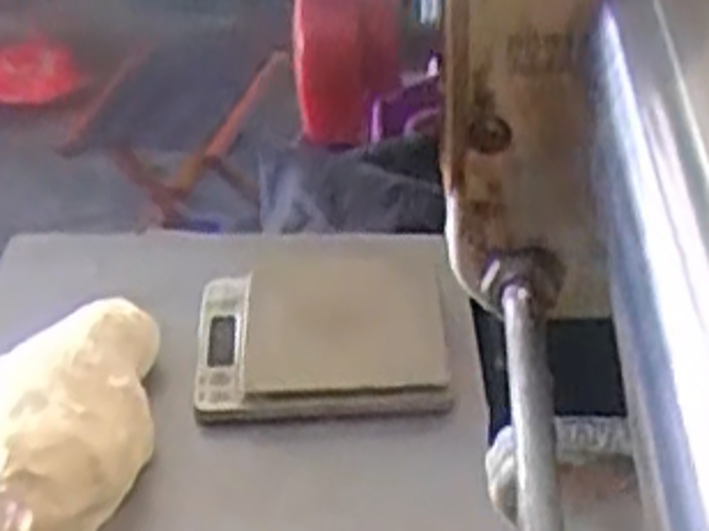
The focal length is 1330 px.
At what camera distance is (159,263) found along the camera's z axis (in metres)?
0.746

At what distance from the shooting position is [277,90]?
166.7 cm

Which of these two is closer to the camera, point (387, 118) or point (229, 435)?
point (229, 435)

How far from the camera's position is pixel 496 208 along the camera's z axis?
0.300 meters

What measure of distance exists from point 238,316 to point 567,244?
0.390m

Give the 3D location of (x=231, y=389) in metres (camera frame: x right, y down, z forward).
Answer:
(-0.059, 0.059, 0.632)

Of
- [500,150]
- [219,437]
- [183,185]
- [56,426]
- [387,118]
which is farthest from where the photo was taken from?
[183,185]

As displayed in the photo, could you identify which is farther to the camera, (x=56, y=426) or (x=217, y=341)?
(x=217, y=341)

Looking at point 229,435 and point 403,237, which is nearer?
point 229,435

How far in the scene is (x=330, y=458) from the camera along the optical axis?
64.3cm

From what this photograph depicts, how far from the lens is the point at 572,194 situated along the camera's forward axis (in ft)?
0.980

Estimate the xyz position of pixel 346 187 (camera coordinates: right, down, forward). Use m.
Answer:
(-0.005, -0.048, 0.814)

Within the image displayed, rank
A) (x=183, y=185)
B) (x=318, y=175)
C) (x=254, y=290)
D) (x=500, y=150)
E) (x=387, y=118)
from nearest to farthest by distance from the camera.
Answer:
(x=500, y=150), (x=254, y=290), (x=318, y=175), (x=387, y=118), (x=183, y=185)

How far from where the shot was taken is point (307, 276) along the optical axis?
2.362 feet

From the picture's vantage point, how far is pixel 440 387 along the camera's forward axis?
2.054 feet

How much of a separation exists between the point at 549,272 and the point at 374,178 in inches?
20.21

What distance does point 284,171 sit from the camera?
836mm

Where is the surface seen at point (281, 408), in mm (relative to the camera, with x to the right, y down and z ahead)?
(-35, 69, 639)

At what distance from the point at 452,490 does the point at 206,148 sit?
4.162 ft

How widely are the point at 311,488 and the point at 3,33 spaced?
2023 millimetres

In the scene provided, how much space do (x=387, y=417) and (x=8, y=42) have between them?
203.1cm

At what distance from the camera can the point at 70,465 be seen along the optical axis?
575mm

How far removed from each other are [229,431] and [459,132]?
1.259 feet
